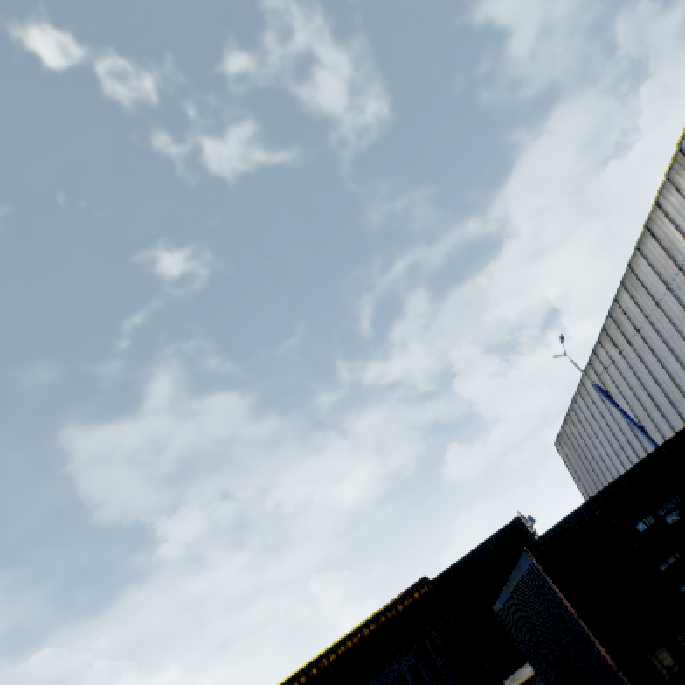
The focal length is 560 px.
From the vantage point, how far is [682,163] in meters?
20.1

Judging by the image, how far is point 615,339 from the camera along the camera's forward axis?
30.1 meters

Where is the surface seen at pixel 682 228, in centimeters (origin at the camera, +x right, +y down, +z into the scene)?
(1385, -459, 2135)

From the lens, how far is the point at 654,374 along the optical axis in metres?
27.4

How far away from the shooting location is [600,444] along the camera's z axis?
3788 centimetres

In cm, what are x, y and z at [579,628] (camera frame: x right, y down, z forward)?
(362, 430, 798)

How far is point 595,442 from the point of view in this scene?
38729 mm

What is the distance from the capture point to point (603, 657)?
7.64 metres

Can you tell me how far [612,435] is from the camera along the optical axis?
1389 inches

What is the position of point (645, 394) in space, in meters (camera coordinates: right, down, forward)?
(16.79, 2.85, 28.97)

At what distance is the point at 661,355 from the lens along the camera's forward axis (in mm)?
26103

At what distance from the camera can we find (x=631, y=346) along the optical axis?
1123 inches
